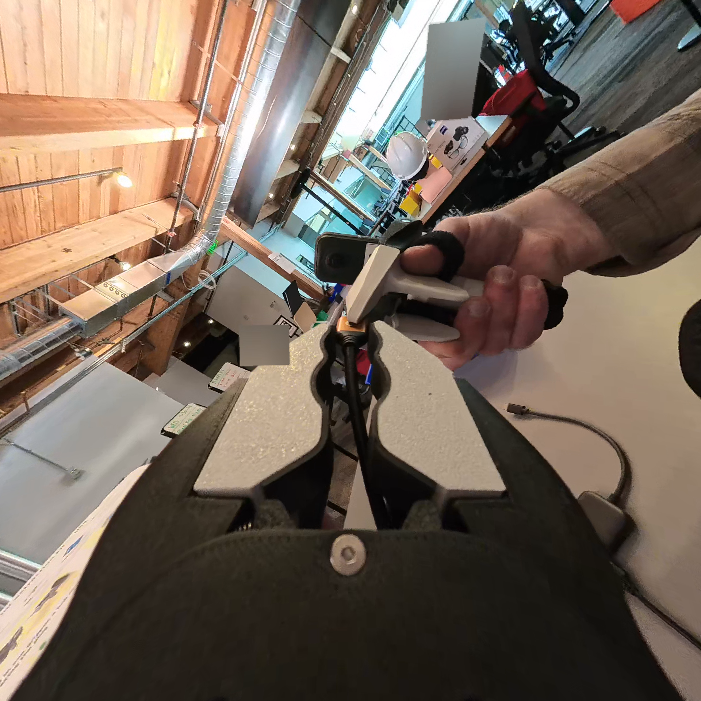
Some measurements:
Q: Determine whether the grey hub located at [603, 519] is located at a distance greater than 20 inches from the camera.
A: no
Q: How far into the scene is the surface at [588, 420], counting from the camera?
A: Somewhere near 312 millimetres.
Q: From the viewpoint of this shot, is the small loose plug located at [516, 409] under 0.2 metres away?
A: no
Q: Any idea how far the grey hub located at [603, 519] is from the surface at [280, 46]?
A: About 4233 millimetres apart.
